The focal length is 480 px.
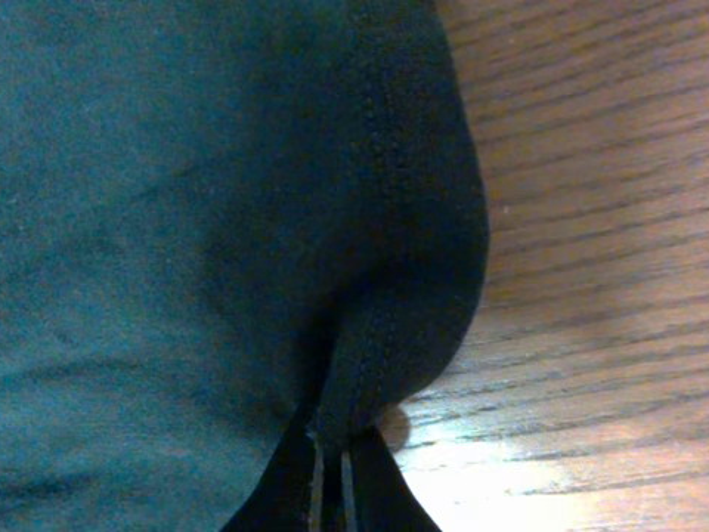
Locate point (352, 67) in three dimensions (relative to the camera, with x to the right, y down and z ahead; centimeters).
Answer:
(0.0, -3.7, 8.8)

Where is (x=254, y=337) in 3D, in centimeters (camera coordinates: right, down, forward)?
(-2.2, 1.5, 10.3)

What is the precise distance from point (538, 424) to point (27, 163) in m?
0.122

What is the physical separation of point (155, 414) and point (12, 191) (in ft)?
0.194

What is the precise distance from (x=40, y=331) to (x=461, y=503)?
0.103m

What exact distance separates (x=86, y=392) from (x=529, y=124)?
11.2 centimetres

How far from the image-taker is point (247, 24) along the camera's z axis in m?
0.088

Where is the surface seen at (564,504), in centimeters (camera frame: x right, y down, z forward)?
(4.5, 5.2, 10.5)

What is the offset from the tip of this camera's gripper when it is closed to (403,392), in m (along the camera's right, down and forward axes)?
(0.015, -0.008, 0.006)

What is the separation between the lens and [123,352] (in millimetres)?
106

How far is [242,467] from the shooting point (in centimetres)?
11.0

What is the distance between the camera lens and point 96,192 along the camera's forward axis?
99 millimetres

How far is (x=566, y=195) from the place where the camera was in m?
0.091

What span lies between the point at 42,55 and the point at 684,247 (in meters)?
0.131

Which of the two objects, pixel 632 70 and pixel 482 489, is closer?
pixel 632 70

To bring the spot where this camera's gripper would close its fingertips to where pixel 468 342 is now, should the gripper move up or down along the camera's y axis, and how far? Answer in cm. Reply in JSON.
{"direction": "up", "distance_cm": 1.9}

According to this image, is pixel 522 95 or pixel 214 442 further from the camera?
pixel 214 442

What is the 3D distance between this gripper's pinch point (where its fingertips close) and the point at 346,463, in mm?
28

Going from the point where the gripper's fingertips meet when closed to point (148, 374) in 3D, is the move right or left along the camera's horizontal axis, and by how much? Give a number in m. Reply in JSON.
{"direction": "left", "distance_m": 0.042}

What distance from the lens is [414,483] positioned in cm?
10.8

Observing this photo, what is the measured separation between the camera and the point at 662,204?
9.0cm

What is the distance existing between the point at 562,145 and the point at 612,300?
0.104 ft

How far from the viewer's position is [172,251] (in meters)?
0.100

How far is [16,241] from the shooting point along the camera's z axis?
10.4 centimetres
